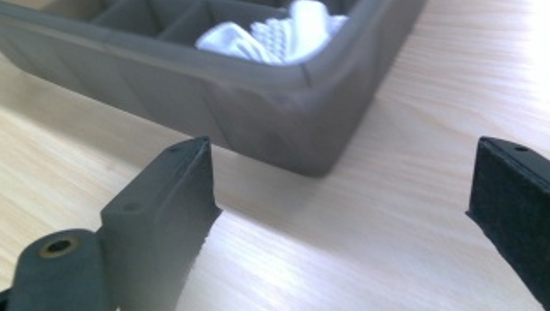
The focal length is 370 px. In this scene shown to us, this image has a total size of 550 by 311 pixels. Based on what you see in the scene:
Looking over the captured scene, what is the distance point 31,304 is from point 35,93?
0.287 metres

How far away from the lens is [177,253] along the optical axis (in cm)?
7.9

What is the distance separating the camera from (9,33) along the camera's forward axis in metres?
0.246

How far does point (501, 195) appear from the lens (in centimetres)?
8.2

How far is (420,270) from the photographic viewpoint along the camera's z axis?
0.154 metres

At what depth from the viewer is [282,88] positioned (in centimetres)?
12.8

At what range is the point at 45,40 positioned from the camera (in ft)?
0.722

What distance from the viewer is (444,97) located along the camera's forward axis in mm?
209

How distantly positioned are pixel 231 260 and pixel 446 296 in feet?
0.307

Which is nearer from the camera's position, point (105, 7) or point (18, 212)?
point (18, 212)

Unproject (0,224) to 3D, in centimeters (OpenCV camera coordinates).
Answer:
(-15.0, 3.7, 22.1)

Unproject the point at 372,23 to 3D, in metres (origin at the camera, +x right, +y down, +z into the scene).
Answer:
(0.038, -0.052, 0.141)

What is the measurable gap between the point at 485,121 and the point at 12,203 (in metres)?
0.270

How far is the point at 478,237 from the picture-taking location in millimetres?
157

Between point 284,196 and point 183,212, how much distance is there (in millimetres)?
112

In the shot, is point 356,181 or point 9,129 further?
point 9,129

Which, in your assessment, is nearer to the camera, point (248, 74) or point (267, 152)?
point (248, 74)

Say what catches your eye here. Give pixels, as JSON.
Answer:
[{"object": "tray", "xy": [325, 91]}]
